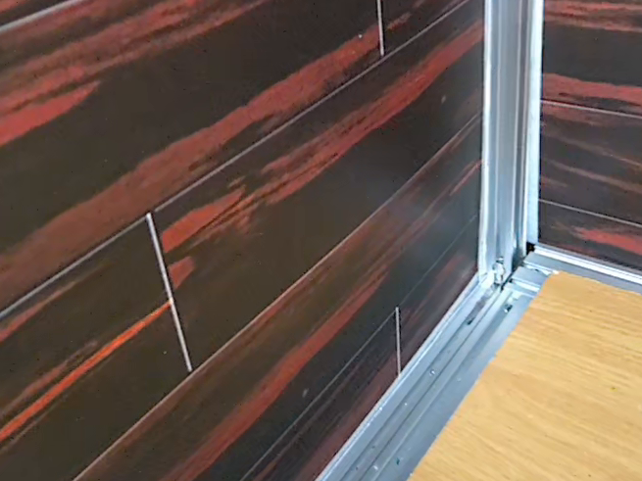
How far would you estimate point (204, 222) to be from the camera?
376 millimetres

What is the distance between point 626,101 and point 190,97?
0.43 metres

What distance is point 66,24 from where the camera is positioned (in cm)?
27.6

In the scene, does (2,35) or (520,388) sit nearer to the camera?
(2,35)

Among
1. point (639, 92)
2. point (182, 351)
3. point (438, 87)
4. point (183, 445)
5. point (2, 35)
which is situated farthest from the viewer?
point (639, 92)

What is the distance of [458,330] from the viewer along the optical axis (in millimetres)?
649

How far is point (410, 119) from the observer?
530 millimetres

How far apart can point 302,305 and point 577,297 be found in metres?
0.30

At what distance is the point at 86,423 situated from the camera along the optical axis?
13.64 inches

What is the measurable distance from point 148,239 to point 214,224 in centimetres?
4.9

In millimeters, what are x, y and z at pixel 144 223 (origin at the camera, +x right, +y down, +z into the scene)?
(-94, -9, 342)

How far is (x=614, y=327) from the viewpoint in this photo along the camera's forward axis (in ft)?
2.01

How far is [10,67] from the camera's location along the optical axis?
0.855 ft

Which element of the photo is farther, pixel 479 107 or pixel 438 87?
pixel 479 107

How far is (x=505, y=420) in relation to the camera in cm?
54.7

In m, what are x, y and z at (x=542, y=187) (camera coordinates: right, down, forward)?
(0.223, -0.053, 0.696)

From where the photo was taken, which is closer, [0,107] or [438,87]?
[0,107]

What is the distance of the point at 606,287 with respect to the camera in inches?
25.69

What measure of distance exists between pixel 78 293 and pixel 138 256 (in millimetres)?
38

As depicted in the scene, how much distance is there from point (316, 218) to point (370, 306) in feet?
0.40

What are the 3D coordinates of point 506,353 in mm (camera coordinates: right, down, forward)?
(160, 91, 601)

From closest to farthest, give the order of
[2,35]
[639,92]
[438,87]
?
[2,35] → [438,87] → [639,92]
